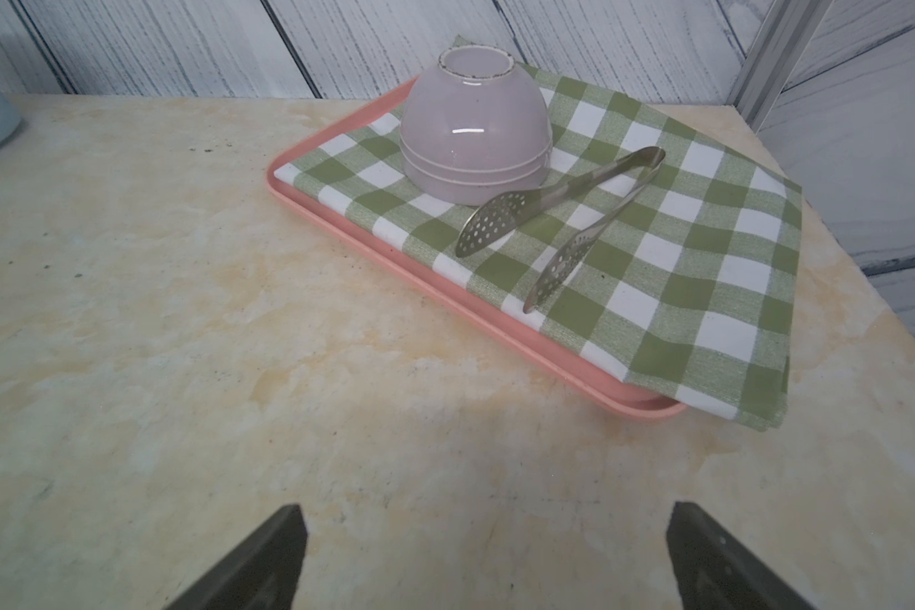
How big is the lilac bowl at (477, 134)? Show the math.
Physical span ≈ 9.2 cm
Edges: (401, 140), (545, 108)
Span in pixels = √((545 − 401)² + (140 − 108)²) = 148 px
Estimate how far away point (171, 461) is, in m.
0.160
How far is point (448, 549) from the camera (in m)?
0.146
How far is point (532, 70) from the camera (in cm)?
31.9
